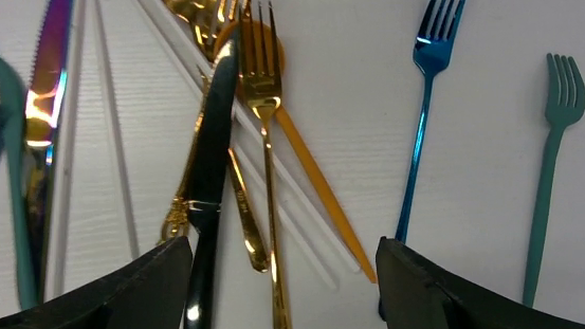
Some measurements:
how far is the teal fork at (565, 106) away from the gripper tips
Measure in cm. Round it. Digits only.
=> 22
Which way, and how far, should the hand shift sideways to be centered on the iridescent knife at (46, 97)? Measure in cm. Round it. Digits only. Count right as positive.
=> -14
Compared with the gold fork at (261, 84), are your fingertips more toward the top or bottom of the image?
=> bottom
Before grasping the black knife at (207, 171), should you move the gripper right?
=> no
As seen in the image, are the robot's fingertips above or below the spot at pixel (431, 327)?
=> above
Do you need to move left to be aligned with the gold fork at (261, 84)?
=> yes
